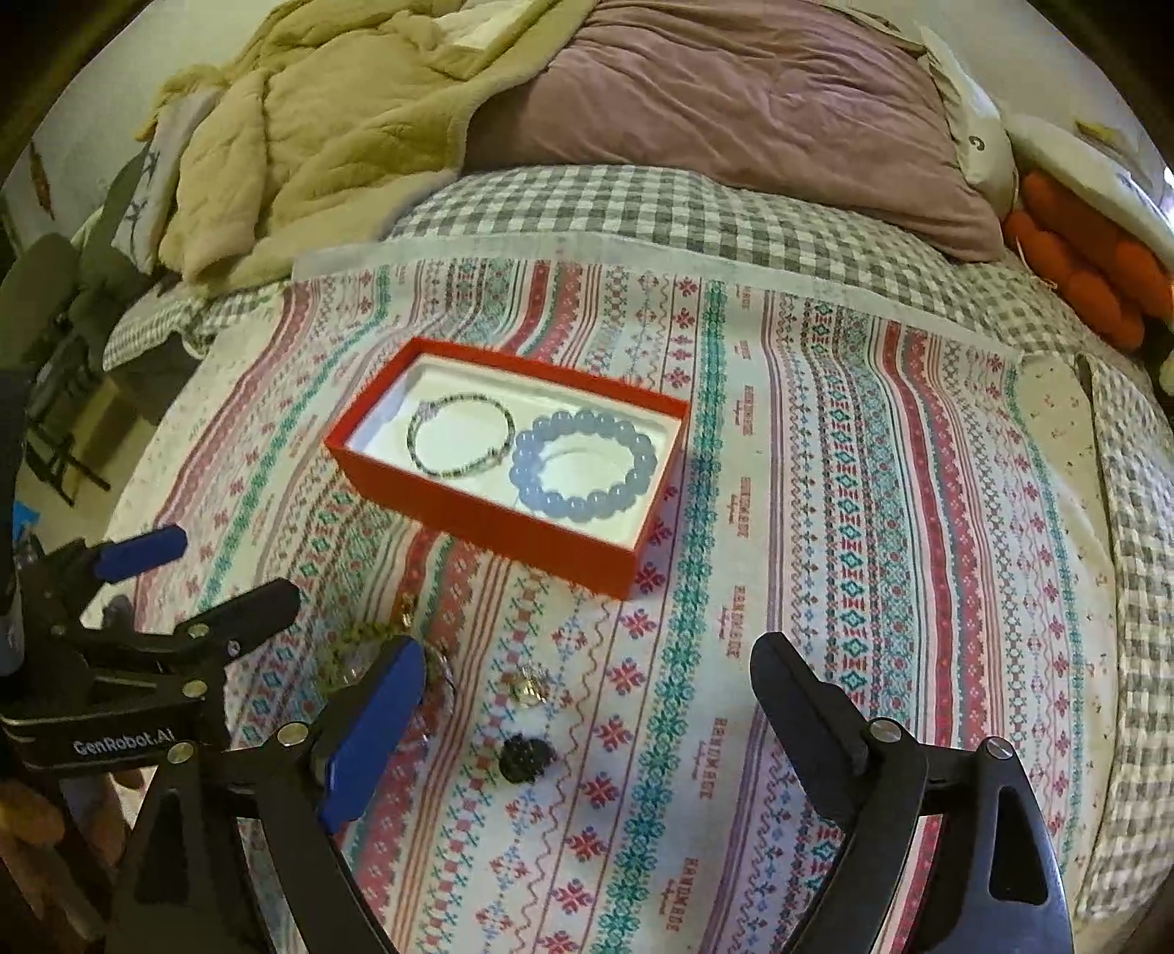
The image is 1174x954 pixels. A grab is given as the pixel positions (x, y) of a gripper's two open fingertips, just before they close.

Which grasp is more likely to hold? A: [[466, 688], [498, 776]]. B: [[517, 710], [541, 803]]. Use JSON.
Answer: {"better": "B", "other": "slips"}

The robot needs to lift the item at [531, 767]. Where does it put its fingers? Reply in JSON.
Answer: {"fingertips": [[518, 712], [526, 802]]}

